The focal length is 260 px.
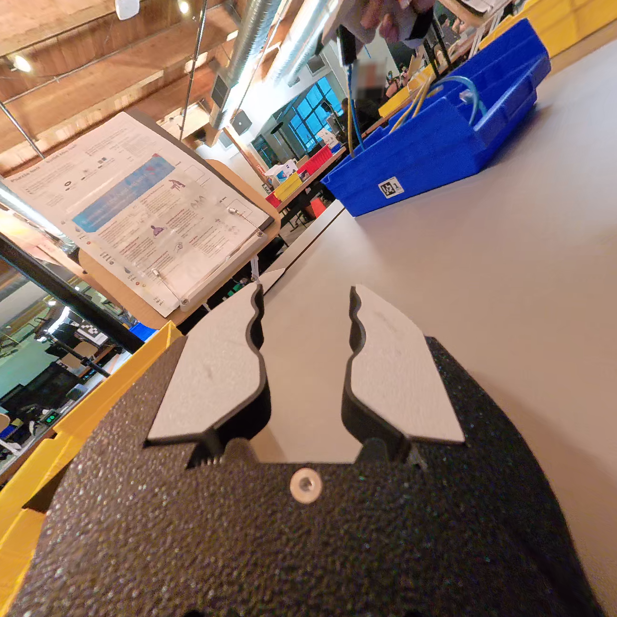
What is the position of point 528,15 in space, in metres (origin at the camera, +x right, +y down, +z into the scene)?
(0.415, -0.551, 0.488)

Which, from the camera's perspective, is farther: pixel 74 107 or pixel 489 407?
pixel 74 107

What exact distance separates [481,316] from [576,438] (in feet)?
0.280

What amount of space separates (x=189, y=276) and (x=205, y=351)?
0.441 meters

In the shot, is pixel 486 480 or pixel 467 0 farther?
pixel 467 0

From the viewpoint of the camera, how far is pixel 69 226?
1.579 feet

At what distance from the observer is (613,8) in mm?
436

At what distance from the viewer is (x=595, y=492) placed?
0.302 ft

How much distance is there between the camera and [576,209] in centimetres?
19.1

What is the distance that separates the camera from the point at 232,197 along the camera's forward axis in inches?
21.32

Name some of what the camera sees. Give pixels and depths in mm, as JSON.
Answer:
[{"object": "grey table", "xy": [467, 300], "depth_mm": 194}]

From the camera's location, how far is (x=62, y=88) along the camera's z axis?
320.0 centimetres

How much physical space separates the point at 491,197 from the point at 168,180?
565 millimetres

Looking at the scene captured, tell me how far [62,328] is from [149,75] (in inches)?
165.86

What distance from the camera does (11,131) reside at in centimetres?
302.0

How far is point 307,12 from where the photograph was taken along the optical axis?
4985 millimetres

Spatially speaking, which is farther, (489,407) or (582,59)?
(582,59)

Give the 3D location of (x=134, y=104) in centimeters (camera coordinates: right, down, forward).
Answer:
(-305.0, -356.7, 452.9)
